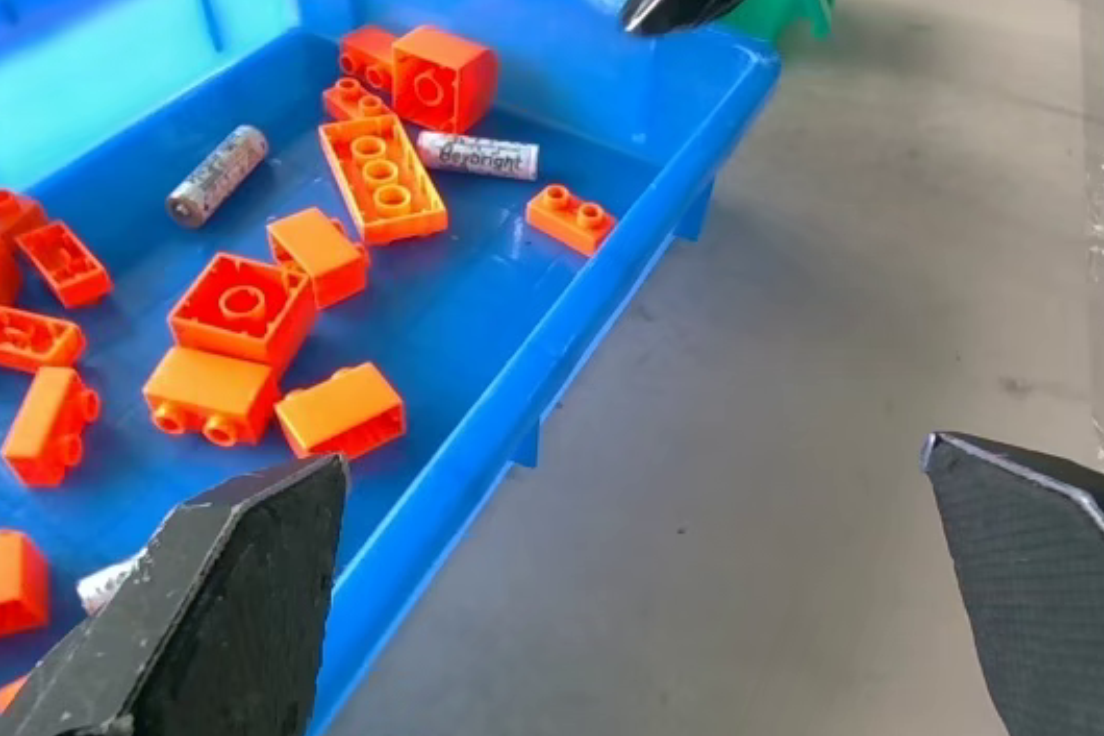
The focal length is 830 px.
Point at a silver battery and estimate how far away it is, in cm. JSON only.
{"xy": [465, 153], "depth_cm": 29.1}
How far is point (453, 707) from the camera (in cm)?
19.8
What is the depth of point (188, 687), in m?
0.061
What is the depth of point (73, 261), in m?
0.241
